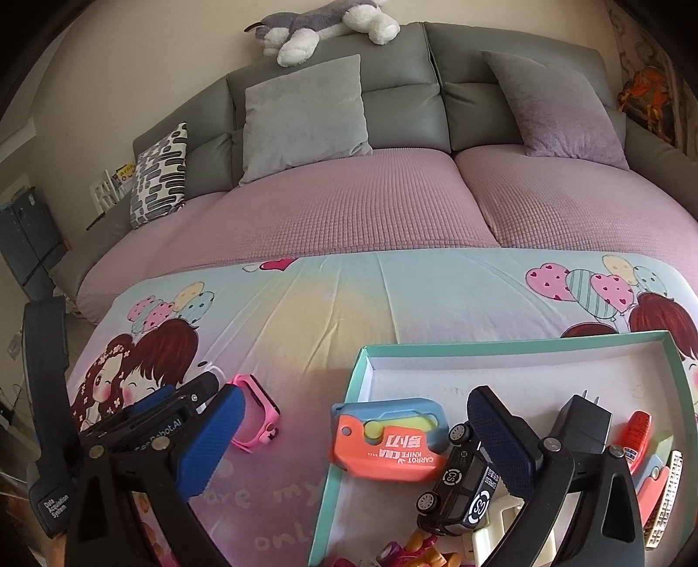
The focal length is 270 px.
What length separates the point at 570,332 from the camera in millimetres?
175

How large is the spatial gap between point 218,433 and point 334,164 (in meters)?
0.651

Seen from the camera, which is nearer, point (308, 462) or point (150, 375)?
point (308, 462)

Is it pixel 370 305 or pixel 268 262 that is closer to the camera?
pixel 370 305

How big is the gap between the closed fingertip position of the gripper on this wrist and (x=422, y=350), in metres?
0.067

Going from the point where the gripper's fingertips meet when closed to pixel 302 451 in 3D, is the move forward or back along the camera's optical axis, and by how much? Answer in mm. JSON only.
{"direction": "forward", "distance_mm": 44}

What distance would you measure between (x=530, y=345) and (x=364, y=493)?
14.8 centimetres

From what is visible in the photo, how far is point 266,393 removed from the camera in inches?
8.12

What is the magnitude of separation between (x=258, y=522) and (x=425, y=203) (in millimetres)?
450

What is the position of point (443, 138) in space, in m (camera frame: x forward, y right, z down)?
(0.670, 0.274, -0.522)

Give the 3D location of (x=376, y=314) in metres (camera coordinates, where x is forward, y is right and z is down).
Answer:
(0.242, 0.021, 0.006)

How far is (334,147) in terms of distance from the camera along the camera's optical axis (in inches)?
24.31

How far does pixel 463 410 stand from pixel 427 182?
0.423 metres

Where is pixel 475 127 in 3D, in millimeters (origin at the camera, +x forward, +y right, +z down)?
(601, 359, -536)

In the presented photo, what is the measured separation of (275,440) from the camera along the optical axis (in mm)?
181

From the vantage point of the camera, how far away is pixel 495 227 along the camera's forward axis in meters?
0.362

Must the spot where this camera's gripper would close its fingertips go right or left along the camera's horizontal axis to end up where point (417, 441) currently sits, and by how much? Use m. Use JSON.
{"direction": "right", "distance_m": 0.035}

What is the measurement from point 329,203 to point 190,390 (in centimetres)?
38.9

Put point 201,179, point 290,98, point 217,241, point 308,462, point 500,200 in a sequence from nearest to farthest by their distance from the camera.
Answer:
point 308,462 → point 500,200 → point 217,241 → point 290,98 → point 201,179

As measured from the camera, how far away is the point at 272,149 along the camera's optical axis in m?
0.633

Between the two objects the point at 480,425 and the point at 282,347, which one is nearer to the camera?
the point at 480,425

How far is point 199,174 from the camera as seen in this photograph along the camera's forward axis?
0.841 metres

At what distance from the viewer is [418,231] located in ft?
1.150

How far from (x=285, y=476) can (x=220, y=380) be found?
0.116 m

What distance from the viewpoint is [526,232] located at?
12.63 inches

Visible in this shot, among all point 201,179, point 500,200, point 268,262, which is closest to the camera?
point 268,262

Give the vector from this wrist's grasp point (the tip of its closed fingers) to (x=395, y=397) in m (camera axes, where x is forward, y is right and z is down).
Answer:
(0.054, 0.029, 0.027)
